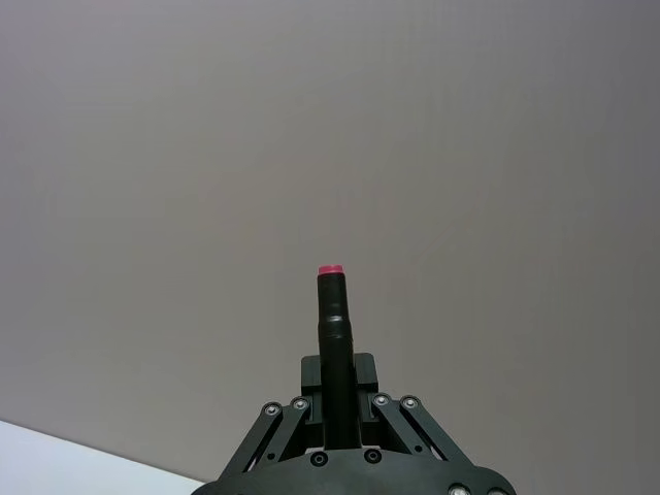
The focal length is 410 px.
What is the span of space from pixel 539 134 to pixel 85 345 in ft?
1.585

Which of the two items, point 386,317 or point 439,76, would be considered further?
point 386,317

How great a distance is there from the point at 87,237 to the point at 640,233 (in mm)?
479

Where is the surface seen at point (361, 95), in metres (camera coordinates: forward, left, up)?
(0.308, -0.026, 0.116)

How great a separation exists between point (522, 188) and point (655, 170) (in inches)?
3.02

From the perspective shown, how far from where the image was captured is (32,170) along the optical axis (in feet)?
1.382

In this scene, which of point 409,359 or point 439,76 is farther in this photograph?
point 409,359

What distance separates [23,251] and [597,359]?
558 millimetres

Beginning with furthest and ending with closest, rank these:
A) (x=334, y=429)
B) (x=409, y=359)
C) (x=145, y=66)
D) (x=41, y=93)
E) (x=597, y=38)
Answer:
1. (x=41, y=93)
2. (x=145, y=66)
3. (x=409, y=359)
4. (x=597, y=38)
5. (x=334, y=429)

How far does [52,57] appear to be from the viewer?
38.9cm

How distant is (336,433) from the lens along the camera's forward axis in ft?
0.423

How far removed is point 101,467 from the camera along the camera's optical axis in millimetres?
427

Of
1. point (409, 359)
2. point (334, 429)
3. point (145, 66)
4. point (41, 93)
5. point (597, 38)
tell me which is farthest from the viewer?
point (41, 93)

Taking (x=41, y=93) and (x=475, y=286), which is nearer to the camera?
(x=475, y=286)

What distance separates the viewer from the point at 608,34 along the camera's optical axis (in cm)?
25.0

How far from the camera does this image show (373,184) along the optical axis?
0.316 m

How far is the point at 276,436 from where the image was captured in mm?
117

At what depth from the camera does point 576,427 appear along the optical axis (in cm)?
29.7

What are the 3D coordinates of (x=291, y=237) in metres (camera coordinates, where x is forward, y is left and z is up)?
(0.347, 0.031, 0.009)

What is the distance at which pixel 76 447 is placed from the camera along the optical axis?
0.453 metres

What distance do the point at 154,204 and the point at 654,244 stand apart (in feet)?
1.311

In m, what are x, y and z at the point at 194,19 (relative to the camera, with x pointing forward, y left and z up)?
(0.341, 0.112, 0.194)

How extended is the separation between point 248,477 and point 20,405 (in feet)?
1.824
